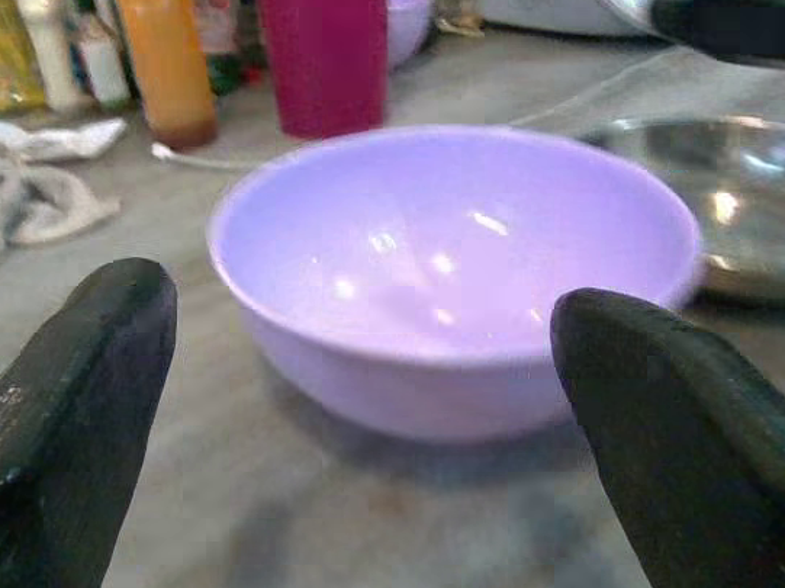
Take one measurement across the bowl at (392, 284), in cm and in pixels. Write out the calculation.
Real size: about 12.0 cm
Edges: (224, 284), (694, 284)
Size in pixels = 694 - 224 = 470 px
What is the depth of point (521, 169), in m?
0.230
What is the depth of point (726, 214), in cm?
27.0
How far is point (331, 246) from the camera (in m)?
0.237
